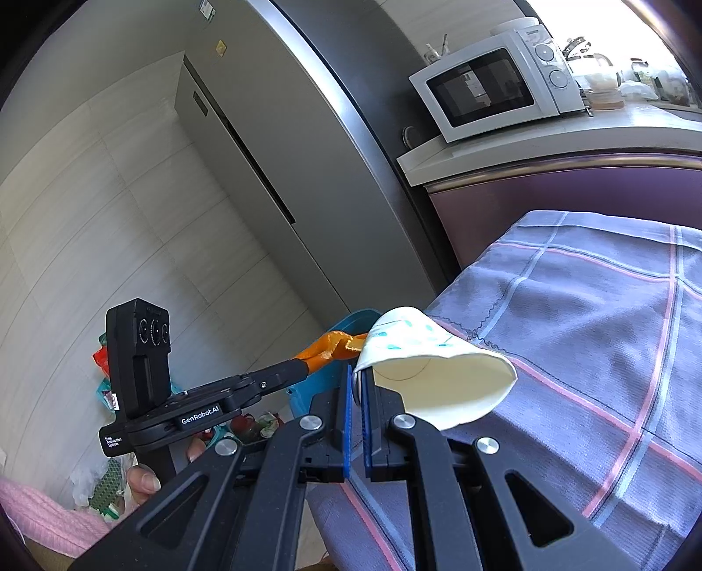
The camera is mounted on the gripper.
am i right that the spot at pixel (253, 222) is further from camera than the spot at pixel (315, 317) No
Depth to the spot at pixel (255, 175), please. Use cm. 91.5 centimetres from the camera.
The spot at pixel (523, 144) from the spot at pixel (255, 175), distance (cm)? approx 90.9 centimetres
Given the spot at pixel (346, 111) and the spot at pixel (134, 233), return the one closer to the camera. Pretty sure it's the spot at pixel (346, 111).
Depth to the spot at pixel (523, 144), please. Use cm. Its depth is about 37.6 centimetres.
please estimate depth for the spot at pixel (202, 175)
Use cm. Approximately 113.1 centimetres.
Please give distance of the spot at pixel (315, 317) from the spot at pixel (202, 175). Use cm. Somewhere around 103.4 centimetres.
